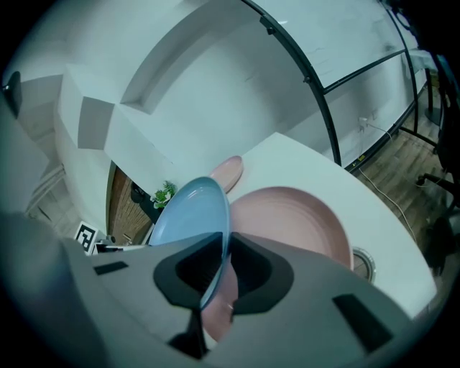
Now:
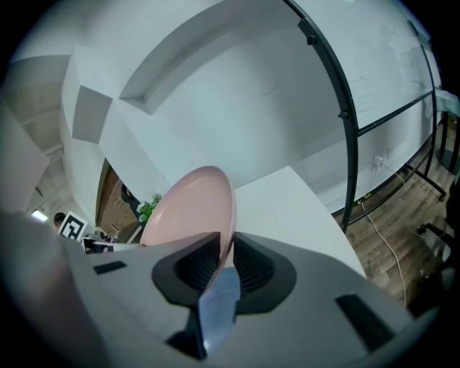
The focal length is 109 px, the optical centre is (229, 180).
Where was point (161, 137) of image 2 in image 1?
[163, 132]
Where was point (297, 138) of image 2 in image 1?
[281, 111]
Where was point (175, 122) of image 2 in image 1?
[174, 116]
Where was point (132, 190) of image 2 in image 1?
[142, 186]
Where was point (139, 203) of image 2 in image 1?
[151, 196]
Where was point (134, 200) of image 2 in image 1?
[145, 195]
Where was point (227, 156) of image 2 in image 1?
[224, 137]
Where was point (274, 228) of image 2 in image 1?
[269, 170]
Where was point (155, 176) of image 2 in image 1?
[164, 164]
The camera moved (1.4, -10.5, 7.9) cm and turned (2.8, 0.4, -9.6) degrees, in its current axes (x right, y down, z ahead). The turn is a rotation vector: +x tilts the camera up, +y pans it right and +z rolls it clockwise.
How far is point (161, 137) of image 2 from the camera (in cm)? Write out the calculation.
Match in image 1: (163, 132)
Lens distortion: too large to triangulate
Estimated depth ≈ 56.6 cm
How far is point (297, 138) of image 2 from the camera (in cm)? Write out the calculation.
Match in image 1: (281, 111)
Lens distortion: too large to triangulate
Estimated depth ≈ 48.3 cm
